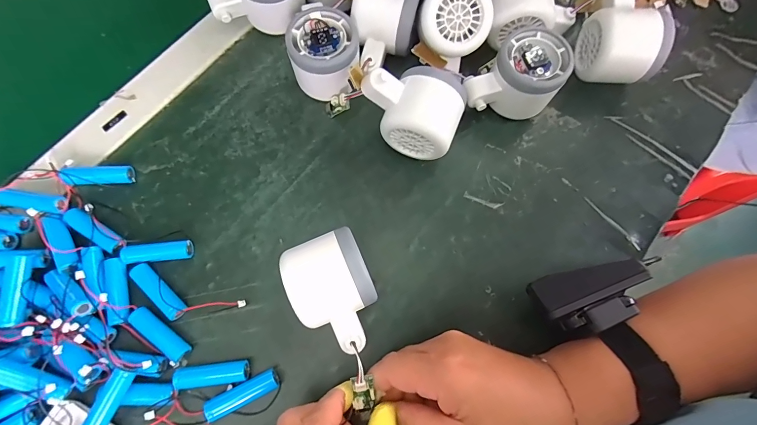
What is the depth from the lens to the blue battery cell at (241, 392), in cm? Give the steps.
Edge pixels: (204, 415), (277, 376)
Actual size across the line of sight ~ 6.0 cm
Apparent size = sqrt((277 - 204)**2 + (415 - 376)**2) = 83 px
Focal length ~ 360 px
Depth = focal length * actual size / apparent size = 360 * 6.0 / 83 = 26.0 cm
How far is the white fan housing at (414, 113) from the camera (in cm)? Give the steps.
Edge pixels: (362, 91), (466, 91)
Actual size across the line of sight ~ 8.5 cm
Apparent size = 466 - 362 = 104 px
Depth = focal length * actual size / apparent size = 360 * 8.5 / 104 = 29.4 cm
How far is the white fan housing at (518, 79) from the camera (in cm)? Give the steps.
Edge pixels: (479, 110), (557, 33)
Actual size across the line of sight ~ 9.4 cm
Apparent size = sqrt((557 - 479)**2 + (110 - 33)**2) = 110 px
Depth = focal length * actual size / apparent size = 360 * 9.4 / 110 = 30.8 cm
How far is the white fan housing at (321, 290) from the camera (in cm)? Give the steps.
Edge pixels: (311, 239), (359, 352)
Actual size across the line of sight ~ 8.8 cm
Apparent size = sqrt((359 - 311)**2 + (352 - 239)**2) = 123 px
Depth = focal length * actual size / apparent size = 360 * 8.8 / 123 = 25.8 cm
